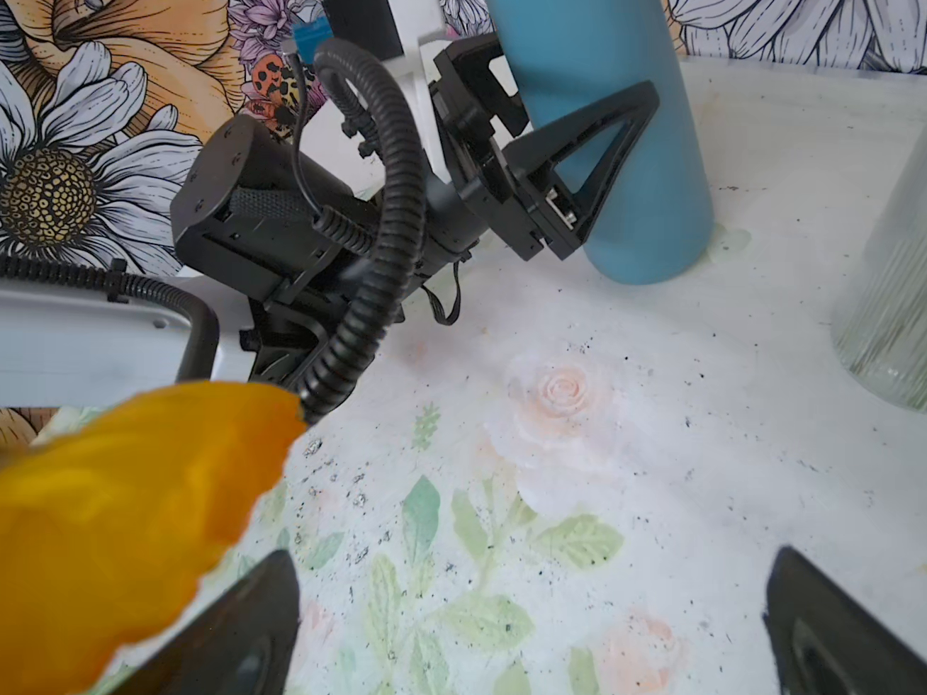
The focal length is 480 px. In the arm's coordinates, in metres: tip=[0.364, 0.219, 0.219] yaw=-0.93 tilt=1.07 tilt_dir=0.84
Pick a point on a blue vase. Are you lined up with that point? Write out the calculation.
Blue vase: pixel (579, 18)
Going straight down, the gripper lands at: (661, 609)
Offset right in the image ≈ 0.022 m, ignoring height (the point only appears left of the landing spot because of the viewpoint)
Offset up in the image ≈ 0.200 m
Image right, in the arm's axes = (cos(yaw), sin(yaw)) = (cos(-0.93), sin(-0.93)) = (0.598, -0.802)
Image up, in the arm's axes = (-sin(yaw), cos(yaw)) = (0.802, 0.598)
Move = offset right * image right + offset up * image up = 0.022 * (0.598, -0.802) + 0.200 * (0.802, 0.598) = (0.174, 0.102) m
Target = tip + move = (0.364, 0.219) + (0.174, 0.102) = (0.538, 0.321) m
Length of the move = sqrt(0.174^2 + 0.102^2) = 0.202 m
Lined up (within 0.02 m)? 0.202 >= 0.02, so no
